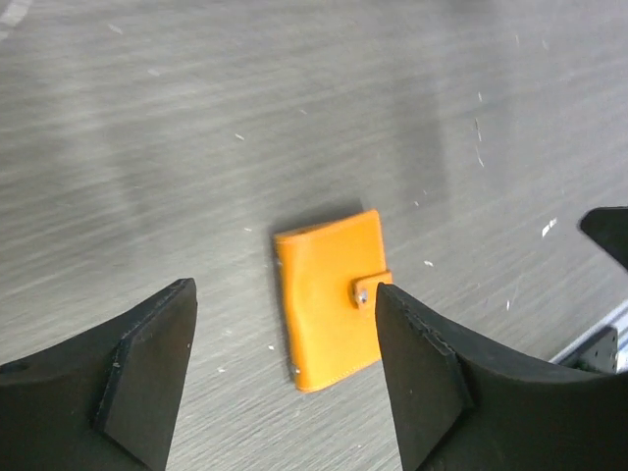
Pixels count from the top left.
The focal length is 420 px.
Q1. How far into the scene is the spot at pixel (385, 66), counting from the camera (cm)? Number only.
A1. 28

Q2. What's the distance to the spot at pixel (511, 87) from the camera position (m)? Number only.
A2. 0.36

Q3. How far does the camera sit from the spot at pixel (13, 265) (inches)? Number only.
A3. 7

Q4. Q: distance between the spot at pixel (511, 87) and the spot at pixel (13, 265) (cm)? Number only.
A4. 37

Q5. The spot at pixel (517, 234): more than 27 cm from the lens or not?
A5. Yes.

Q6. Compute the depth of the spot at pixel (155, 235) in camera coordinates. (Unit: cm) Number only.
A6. 22

